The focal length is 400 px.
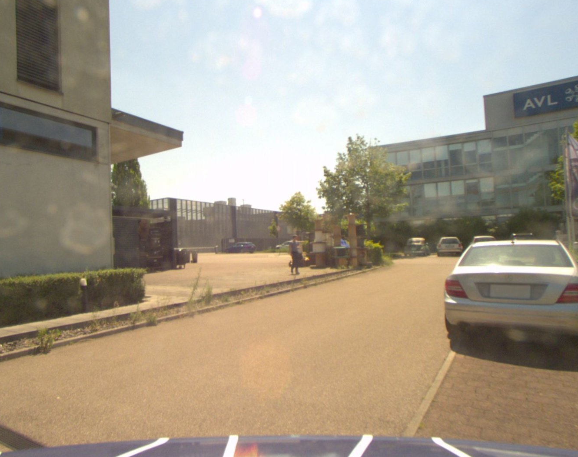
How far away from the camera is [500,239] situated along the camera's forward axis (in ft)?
117

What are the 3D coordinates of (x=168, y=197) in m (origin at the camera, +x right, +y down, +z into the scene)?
(-19.59, -4.89, 61.26)

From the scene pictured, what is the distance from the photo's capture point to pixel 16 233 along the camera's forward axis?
25.6ft

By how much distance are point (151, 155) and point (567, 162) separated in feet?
66.1

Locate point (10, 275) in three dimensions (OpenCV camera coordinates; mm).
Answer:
(-5951, 994, 7656)

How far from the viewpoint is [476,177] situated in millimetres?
40524

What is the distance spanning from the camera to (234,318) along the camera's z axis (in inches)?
348

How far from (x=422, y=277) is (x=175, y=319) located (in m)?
11.4

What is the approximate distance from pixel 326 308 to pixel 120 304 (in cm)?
498

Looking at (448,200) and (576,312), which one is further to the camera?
(448,200)

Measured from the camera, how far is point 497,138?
40874 millimetres

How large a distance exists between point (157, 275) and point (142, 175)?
10367mm

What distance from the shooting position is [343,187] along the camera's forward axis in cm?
3444

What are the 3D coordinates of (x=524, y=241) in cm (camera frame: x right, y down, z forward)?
(1590, 98, 2992)

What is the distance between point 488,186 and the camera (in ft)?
132

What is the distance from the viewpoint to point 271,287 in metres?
12.9

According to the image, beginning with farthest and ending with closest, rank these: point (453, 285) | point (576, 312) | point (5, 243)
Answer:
point (5, 243) → point (453, 285) → point (576, 312)

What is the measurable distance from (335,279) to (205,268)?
10361 mm

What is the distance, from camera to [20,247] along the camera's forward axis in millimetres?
7882

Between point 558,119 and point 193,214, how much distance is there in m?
48.7

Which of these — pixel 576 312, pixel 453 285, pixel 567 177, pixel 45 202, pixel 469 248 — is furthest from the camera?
pixel 469 248

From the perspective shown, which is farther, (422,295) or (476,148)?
(476,148)

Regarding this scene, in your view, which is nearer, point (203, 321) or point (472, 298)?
point (472, 298)
